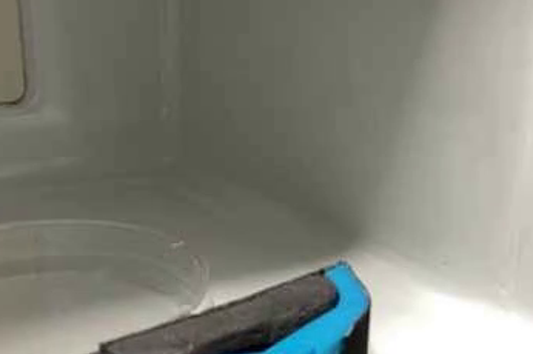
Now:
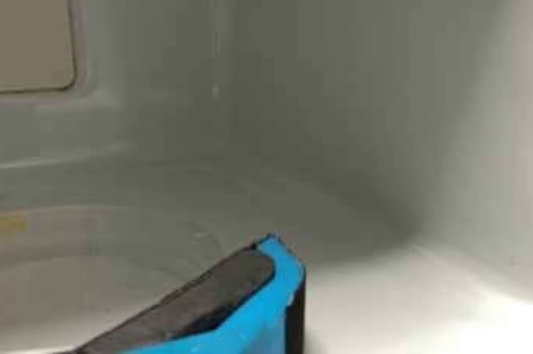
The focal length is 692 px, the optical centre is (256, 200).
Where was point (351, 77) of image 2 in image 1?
[295, 94]
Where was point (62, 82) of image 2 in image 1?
[11, 96]
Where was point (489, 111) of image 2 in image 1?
[421, 124]
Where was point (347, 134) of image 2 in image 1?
[291, 148]
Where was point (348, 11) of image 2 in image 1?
[292, 32]
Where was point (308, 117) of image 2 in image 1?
[254, 133]
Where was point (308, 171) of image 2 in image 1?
[254, 184]
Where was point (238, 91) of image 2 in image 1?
[185, 109]
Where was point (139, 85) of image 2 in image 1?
[88, 101]
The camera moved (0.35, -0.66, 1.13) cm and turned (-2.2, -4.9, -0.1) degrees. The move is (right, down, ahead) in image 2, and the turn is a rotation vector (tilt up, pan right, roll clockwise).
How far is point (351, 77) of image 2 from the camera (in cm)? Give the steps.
Match in image 1: (295, 94)
Lens distortion: small
Without the rotation = (295, 94) rotated by (2.2, 4.9, 0.1) degrees = (355, 66)
Parallax in y = 66 − 77 = -11 px
Pixels from centre = 66 − 200 = -134 px
Depth = (focal length × move down − pixels from centre × move ahead) / parallax = (692 × (-0.66) − (-134) × 1.13) / (-11) = (-456.72 − (-151.42)) / (-11) = -305.3 / (-11) = 27.8 cm
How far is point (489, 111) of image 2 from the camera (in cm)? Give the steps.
Match in image 1: (421, 124)
Lens distortion: small
Without the rotation = (421, 124) rotated by (2.2, 4.9, 0.1) degrees = (486, 95)
Parallax in y = 95 − 111 = -16 px
Pixels from centre = 95 − 200 = -105 px
Depth = (focal length × move down − pixels from centre × move ahead) / parallax = (692 × (-0.66) − (-105) × 1.13) / (-16) = (-456.72 − (-118.65)) / (-16) = -338.07 / (-16) = 21.1 cm
